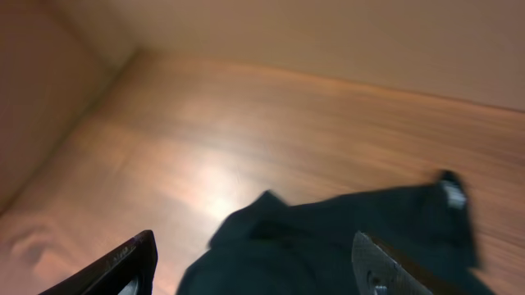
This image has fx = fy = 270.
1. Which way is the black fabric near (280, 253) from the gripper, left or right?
Right, as far as I can tell.
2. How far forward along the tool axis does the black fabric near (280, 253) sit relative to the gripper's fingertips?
That'd be 10.3 in.
